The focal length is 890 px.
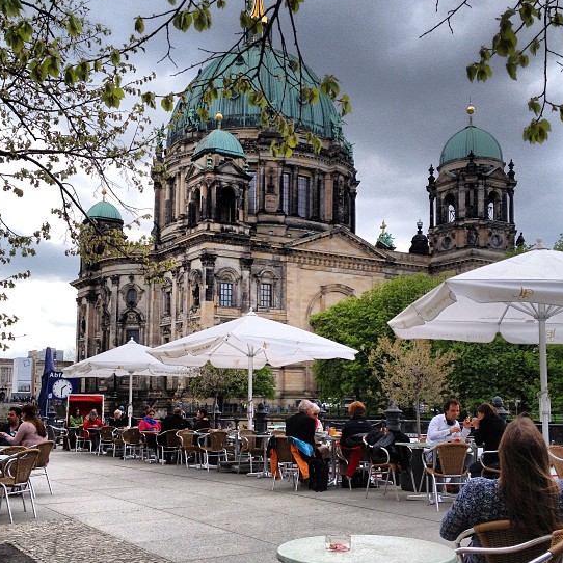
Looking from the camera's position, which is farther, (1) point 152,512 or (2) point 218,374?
(2) point 218,374

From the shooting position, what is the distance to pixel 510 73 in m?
6.48

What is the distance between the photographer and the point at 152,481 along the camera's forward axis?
17545 millimetres

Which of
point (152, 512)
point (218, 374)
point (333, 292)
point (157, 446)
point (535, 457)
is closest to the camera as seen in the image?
point (535, 457)

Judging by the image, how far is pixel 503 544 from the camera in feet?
15.5

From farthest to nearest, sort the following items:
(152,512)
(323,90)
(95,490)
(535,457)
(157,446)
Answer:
(157,446)
(95,490)
(152,512)
(323,90)
(535,457)

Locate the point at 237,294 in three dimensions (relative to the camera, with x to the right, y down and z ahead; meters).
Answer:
(-3.27, 0.96, 65.63)

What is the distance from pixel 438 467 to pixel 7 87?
8749 millimetres

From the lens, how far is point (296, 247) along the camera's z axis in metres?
69.0

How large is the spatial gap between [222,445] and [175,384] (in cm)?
4841

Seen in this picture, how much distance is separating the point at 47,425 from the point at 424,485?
62.2 ft

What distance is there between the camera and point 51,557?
919 cm

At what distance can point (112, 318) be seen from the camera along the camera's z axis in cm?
7415

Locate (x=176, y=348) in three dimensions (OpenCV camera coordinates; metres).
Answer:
(-2.48, 1.58, 20.88)

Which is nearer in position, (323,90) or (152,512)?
(323,90)

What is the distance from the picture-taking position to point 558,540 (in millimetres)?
4444

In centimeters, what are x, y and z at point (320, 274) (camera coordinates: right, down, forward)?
(312, -54, 7096)

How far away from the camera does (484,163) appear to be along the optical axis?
72.2 m

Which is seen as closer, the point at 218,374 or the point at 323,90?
the point at 323,90

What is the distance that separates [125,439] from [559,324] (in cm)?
1354

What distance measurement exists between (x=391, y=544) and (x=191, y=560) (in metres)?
4.31

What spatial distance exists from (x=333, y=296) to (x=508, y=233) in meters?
15.7

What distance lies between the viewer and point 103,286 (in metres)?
77.4
